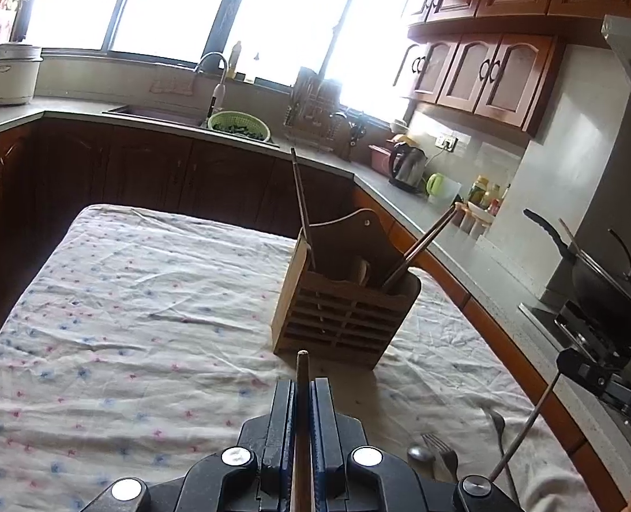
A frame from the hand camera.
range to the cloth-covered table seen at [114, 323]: 356 millimeters.
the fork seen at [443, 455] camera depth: 335 millimeters.
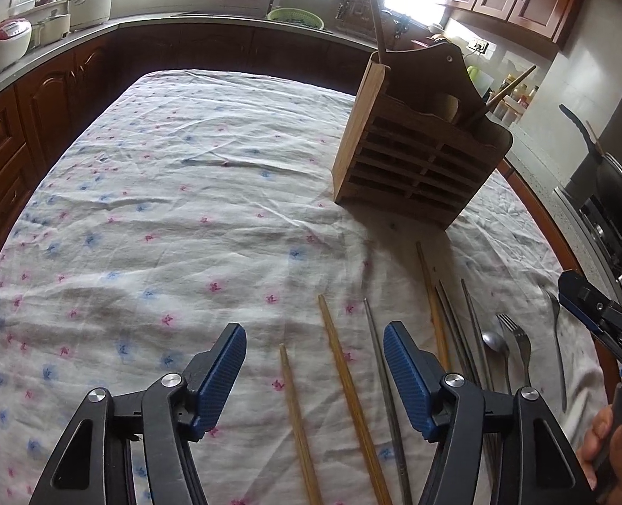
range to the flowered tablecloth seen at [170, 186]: 221 millimeters.
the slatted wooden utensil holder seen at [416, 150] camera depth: 220 millimeters.
